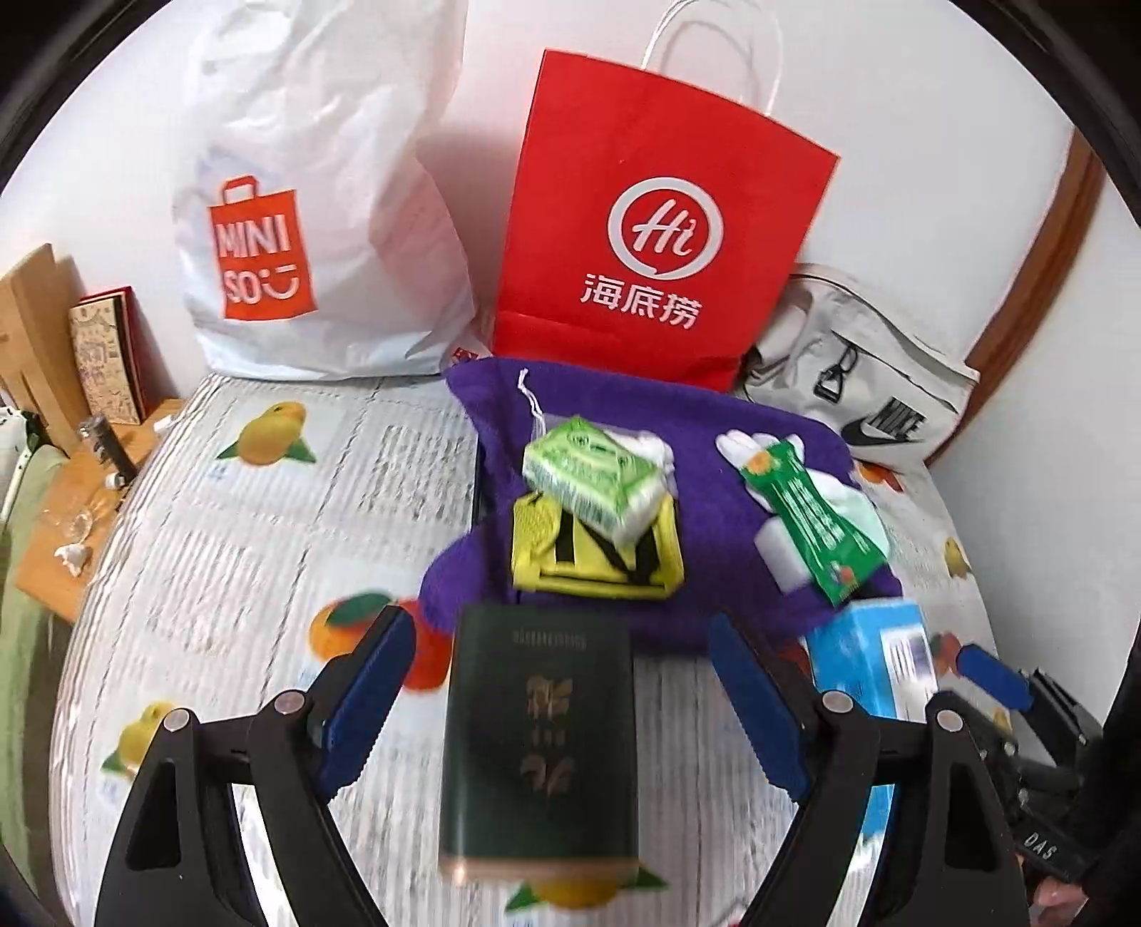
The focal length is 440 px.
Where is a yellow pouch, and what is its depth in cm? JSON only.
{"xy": [596, 564], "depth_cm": 25.1}
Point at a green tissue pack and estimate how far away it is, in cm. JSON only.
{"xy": [592, 482], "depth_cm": 23.5}
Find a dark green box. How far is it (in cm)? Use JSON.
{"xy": [539, 742], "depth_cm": 15.1}
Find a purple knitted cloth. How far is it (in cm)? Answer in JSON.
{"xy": [705, 443], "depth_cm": 36.8}
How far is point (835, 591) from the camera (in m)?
0.258
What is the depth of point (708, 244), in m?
0.280
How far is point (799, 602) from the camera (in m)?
0.277
